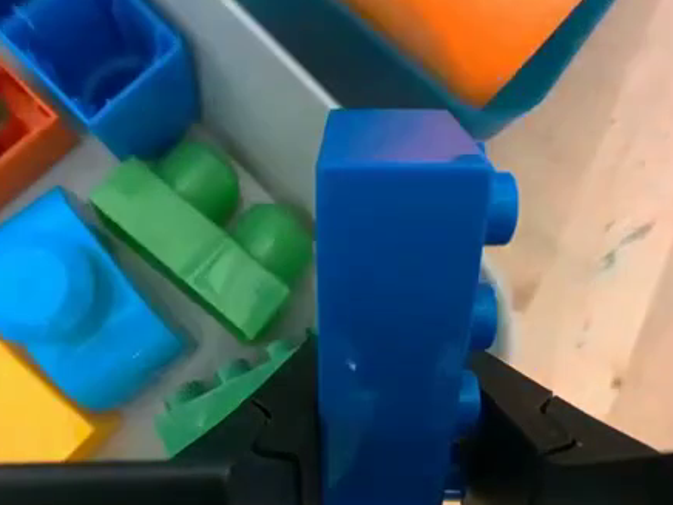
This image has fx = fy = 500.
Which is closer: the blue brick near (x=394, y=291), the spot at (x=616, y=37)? blue brick near (x=394, y=291)
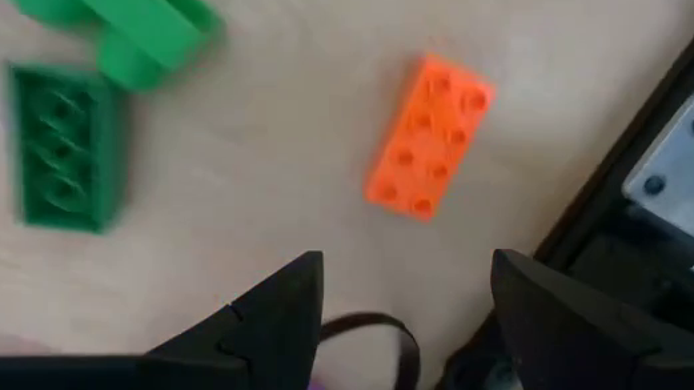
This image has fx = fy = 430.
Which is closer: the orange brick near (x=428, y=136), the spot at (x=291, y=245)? orange brick near (x=428, y=136)
